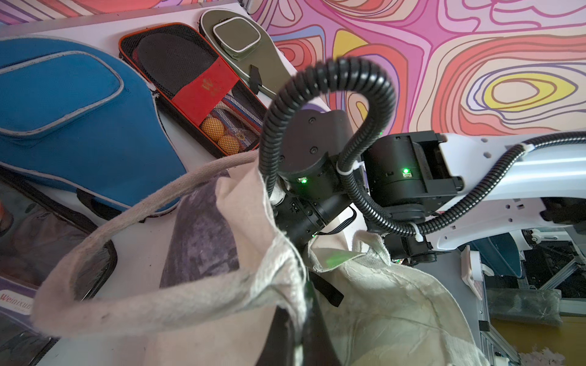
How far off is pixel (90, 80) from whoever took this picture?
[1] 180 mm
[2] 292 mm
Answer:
[2] 292 mm
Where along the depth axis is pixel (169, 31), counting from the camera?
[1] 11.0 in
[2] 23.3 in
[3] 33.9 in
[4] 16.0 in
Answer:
[4] 16.0 in
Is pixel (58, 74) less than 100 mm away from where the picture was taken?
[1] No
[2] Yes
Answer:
[1] No
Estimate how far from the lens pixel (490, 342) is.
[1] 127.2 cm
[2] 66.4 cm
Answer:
[2] 66.4 cm
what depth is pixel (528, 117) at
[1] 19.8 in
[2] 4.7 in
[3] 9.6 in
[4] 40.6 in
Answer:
[1] 19.8 in
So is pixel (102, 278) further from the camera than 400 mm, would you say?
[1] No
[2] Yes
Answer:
[1] No
